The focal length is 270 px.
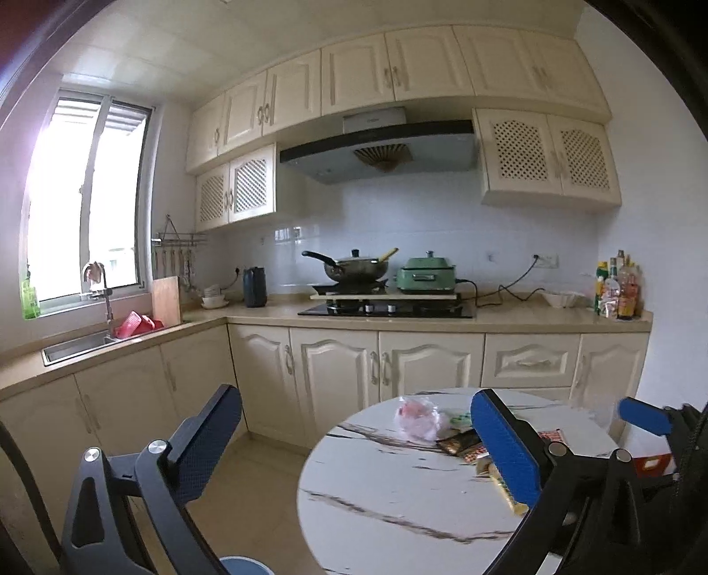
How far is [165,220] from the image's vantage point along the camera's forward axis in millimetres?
1583

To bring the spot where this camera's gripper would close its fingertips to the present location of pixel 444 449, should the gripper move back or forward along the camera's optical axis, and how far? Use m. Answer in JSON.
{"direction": "forward", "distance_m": 0.227}

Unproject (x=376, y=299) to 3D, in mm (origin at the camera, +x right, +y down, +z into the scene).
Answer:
(106, -51, 1289)

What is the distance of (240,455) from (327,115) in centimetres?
200.4

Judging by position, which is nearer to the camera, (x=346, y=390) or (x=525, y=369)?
(x=525, y=369)

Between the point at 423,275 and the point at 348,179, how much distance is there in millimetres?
903

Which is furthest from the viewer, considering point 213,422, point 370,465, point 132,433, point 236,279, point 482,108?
point 236,279

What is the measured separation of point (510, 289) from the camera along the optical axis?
1.538m

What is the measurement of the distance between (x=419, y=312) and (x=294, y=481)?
40.41 inches

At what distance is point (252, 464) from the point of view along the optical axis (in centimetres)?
133.5

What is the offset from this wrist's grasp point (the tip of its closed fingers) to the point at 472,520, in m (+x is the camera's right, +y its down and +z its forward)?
(0.126, 0.188, 0.090)

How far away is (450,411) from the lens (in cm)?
46.1

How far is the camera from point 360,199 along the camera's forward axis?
69.65 inches

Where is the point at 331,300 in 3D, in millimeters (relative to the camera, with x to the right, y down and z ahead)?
(-103, -47, 1351)

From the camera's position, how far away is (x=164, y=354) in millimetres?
1072

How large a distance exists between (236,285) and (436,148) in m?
1.732

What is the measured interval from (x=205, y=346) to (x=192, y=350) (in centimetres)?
8.9

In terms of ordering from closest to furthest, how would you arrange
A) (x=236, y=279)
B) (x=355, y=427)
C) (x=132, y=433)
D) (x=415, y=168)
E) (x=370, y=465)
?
(x=370, y=465), (x=355, y=427), (x=132, y=433), (x=415, y=168), (x=236, y=279)

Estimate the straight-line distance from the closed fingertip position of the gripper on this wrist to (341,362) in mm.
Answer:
1220

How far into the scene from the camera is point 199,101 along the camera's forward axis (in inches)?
63.54

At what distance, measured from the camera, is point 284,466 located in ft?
4.372

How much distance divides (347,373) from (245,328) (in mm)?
627

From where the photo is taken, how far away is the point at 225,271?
6.983 feet

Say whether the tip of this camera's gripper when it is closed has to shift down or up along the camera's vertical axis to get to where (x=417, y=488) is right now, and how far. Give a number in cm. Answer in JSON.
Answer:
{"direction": "down", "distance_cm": 17.9}

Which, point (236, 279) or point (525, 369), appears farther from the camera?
point (236, 279)

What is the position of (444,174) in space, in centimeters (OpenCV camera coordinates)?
(56.6, -84.9, 156.9)
